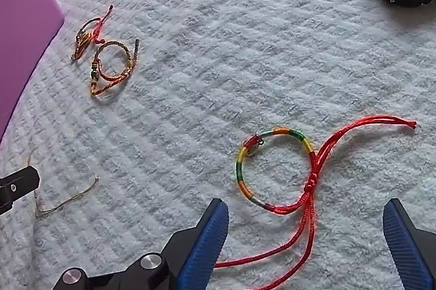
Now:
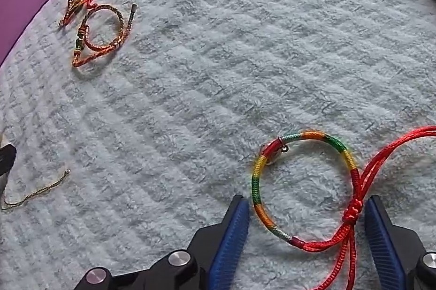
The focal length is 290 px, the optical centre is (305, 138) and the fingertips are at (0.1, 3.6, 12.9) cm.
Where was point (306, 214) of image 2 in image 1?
[280, 190]
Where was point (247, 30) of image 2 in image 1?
[229, 55]
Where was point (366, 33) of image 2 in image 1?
[324, 46]
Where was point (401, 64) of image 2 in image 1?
[351, 68]
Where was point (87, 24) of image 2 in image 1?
[99, 58]
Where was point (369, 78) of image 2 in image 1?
[324, 82]
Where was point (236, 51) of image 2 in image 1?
[222, 73]
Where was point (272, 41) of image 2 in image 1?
[249, 62]
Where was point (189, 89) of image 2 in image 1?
[188, 106]
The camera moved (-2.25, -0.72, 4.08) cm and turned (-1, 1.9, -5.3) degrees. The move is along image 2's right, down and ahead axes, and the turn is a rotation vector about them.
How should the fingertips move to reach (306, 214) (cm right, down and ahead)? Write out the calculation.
In image 1: (280, 190)
Lens distortion: small
Corrected for the turn = (280, 190) rotated by (1, -1.9, 5.3) degrees = (266, 182)
Shift in x = 266 - 306 = -40 px
Pixels from centre = 266 - 305 = -39 px
Depth = (focal length * move right - pixels from centre * move ahead) / shift = (290 * (-2.25) - (-39) * 4.08) / (-40) = (-652.5 - (-159.12)) / (-40) = -493.38 / (-40) = 12.3 cm
Right of the camera = (x - centre x) * depth / focal length = (306 - 305) * 12.3 / 290 = 0.0 cm
Down from the camera = (y - centre y) * depth / focal length = (214 - 138) * 12.3 / 290 = 3.2 cm
Offset = (right, down, depth) - fingertips = (0.0, 3.2, 12.3) - (0.1, 3.6, 12.9) = (-0.1, -0.4, -0.6) cm
Would closing now pinch that exact spot? yes
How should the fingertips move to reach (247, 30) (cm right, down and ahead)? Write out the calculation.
In image 1: (229, 55)
Lens distortion: small
Corrected for the turn = (229, 55) rotated by (1, -1.9, 5.3) degrees = (227, 42)
Shift in x = 227 - 247 = -20 px
Pixels from centre = 227 - 305 = -78 px
Depth = (focal length * move right - pixels from centre * move ahead) / shift = (290 * (-2.25) - (-78) * 4.08) / (-20) = (-652.5 - (-318.24)) / (-20) = -334.26 / (-20) = 16.7 cm
Right of the camera ~ -3.6 cm
Down from the camera ~ -6.6 cm
Offset = (right, down, depth) - fingertips = (-3.6, -6.6, 16.7) - (0.1, 3.6, 12.9) = (-3.7, -10.2, 3.8) cm
Would closing now pinch that exact spot? no
